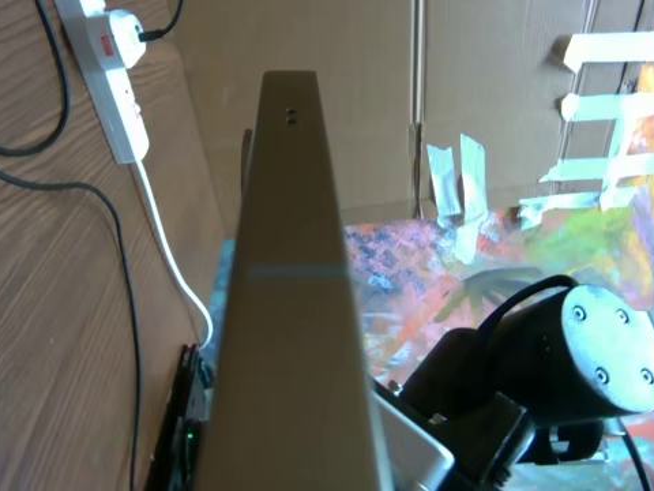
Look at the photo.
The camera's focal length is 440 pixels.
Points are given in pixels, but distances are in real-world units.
distance from pixel <402, 254> to pixel <500, 145> is roughly 33.1 cm
Measured from the camera, the farther of pixel <401, 124> and pixel <60, 356> is pixel <401, 124>.
The range from the camera to pixel <500, 145> is 96.4 cm.
Pixel <536, 82> lies at roughly 89.6 cm from the camera.
